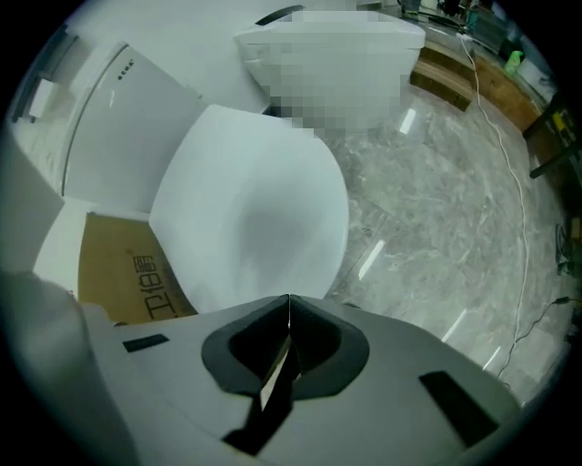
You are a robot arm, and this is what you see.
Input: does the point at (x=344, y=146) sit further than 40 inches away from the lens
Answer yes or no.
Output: no
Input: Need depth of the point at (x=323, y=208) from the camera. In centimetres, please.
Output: 15.2 centimetres
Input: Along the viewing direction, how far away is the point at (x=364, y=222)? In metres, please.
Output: 0.491 metres
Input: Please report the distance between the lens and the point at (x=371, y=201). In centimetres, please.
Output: 48.7 centimetres
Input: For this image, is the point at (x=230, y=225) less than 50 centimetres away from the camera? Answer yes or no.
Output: yes
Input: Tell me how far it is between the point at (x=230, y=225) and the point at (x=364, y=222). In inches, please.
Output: 18.7 inches
